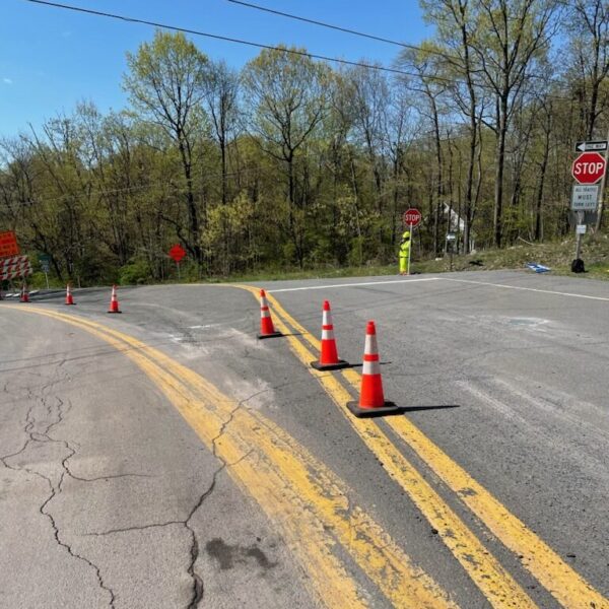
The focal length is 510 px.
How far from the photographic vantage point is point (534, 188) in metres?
41.2

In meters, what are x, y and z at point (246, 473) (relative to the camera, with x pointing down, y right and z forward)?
(1.18, -0.41, 3.56)

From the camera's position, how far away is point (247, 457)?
12.6ft

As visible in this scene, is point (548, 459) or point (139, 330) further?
point (139, 330)

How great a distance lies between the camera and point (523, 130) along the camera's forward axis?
3784 cm

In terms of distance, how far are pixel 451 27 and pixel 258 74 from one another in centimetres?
1614

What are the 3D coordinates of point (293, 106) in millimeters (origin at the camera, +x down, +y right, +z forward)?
(-14954, -803, 38594)

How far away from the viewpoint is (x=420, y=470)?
3412 millimetres

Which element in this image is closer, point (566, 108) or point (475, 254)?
point (475, 254)

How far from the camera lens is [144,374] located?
21.5 feet

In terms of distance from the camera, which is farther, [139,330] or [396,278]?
[396,278]

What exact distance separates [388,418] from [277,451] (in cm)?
105

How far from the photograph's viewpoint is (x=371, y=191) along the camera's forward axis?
151 ft

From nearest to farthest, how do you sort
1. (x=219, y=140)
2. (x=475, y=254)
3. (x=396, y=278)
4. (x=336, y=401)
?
(x=336, y=401), (x=396, y=278), (x=475, y=254), (x=219, y=140)

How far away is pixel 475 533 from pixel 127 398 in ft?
13.3

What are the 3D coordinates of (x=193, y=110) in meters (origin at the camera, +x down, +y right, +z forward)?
(-14.78, -8.45, 38.94)

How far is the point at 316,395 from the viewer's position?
201 inches

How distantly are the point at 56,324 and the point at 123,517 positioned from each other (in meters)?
10.3

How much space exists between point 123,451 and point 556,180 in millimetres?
42483

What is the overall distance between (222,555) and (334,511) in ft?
2.29

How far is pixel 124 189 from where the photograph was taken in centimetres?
4253

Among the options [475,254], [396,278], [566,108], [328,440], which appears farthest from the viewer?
[566,108]

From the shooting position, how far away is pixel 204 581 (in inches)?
97.3
